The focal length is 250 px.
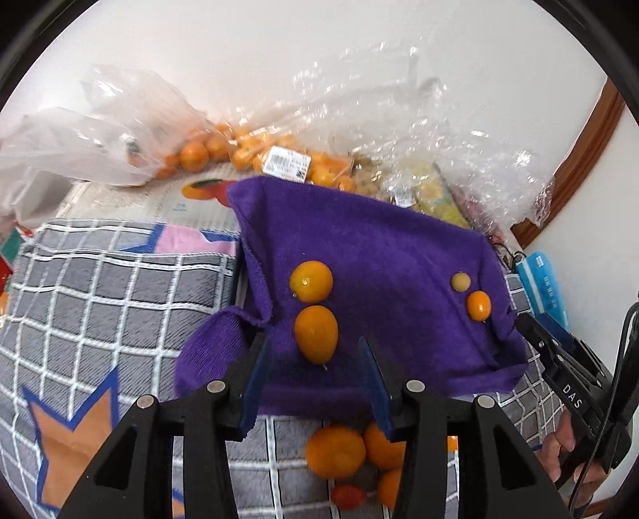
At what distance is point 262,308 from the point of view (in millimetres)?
177

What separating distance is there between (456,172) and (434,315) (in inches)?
8.38

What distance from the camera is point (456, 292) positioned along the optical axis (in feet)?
0.88

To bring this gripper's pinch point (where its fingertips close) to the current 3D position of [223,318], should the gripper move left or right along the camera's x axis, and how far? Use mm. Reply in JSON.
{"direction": "left", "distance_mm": 57}

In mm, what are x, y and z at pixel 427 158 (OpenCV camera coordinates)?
(158, -167, 291)

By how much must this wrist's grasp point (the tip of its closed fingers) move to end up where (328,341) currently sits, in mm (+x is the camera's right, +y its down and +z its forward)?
(9, 10, 37)

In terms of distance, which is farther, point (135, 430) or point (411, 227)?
point (411, 227)

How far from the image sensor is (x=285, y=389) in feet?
0.45

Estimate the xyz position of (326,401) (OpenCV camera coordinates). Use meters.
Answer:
(0.007, 0.077, 0.139)

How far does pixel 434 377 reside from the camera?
7.78 inches

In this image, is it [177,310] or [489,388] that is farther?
[489,388]

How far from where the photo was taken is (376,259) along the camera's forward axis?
0.849ft

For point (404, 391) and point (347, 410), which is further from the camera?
point (347, 410)

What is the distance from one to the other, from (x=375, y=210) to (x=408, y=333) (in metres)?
0.14

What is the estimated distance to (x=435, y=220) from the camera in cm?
28.5

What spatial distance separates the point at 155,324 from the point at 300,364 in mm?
117

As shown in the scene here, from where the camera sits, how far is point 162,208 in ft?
0.72

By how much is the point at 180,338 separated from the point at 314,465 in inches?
5.00

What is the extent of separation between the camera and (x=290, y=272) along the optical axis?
21.9cm

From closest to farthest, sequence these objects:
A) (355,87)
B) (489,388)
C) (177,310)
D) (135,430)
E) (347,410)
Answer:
(135,430) < (347,410) < (177,310) < (489,388) < (355,87)

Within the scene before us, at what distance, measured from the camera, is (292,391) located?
13.6 cm

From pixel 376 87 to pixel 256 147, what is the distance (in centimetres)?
17.3

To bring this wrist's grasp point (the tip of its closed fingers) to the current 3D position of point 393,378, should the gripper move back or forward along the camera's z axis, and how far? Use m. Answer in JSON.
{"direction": "back", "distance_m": 0.051}

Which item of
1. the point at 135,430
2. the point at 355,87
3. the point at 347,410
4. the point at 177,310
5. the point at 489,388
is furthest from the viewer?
the point at 355,87

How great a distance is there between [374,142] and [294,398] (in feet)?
1.01

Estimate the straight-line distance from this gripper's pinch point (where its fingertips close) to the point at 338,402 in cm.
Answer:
4.7

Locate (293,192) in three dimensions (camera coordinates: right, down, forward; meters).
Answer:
(-0.022, -0.087, 0.242)
